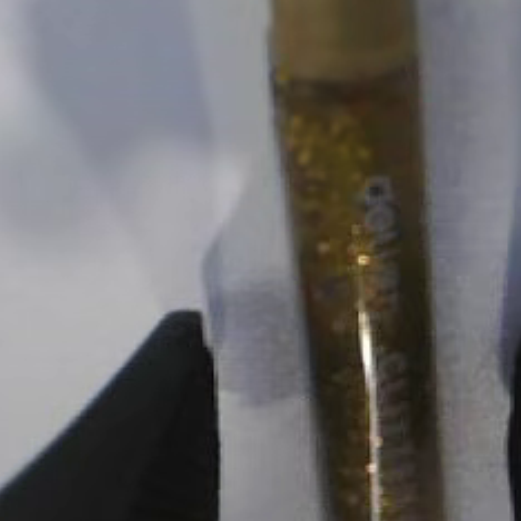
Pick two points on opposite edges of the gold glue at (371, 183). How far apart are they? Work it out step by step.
Physical size ≈ 1.3 cm
Opposite edges: (288, 189), (423, 180)
Size in pixels = √((423 − 288)² + (189 − 180)²) = 135 px
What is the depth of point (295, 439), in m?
0.132
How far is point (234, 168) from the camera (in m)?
0.117
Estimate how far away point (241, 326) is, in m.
0.126
